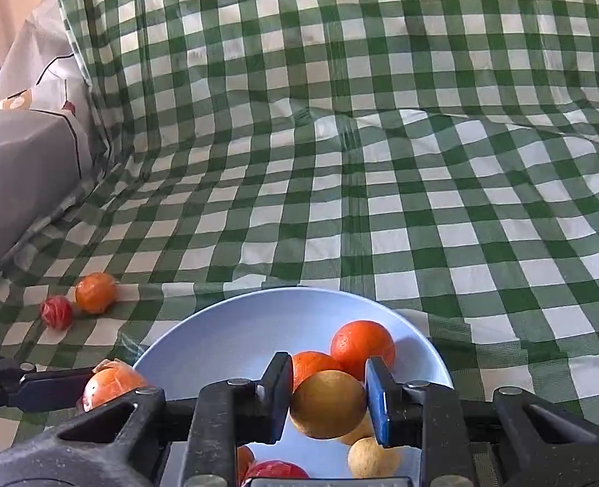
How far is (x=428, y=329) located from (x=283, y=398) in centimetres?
18.4

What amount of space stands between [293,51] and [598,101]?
482mm

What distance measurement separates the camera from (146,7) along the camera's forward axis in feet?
1.94

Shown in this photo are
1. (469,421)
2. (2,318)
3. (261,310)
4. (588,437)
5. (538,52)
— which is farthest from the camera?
(538,52)

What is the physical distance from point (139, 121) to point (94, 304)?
40.0cm

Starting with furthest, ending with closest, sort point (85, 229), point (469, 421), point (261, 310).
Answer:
point (85, 229)
point (261, 310)
point (469, 421)

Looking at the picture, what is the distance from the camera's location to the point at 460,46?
543 millimetres

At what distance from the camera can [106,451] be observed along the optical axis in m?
0.06

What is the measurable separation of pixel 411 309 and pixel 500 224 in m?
0.14

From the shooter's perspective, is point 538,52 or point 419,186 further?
point 538,52

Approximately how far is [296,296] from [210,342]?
69 millimetres

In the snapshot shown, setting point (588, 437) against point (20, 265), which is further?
point (20, 265)

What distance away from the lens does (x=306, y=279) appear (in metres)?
0.35

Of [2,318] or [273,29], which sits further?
[273,29]

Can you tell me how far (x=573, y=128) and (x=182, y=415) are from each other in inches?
23.25

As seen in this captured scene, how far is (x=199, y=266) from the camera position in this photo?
1.286 feet

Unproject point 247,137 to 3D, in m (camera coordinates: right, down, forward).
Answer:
(-0.076, -0.152, 0.589)

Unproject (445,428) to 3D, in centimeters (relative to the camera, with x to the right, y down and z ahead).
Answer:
(2.8, 3.6, 7.3)

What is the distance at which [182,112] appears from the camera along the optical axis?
0.62 meters

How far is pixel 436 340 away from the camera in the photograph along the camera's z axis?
0.864 ft

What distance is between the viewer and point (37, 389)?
0.15m

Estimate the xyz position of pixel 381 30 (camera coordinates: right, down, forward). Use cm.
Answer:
(11.5, -31.6, 55.4)

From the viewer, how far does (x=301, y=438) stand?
223mm
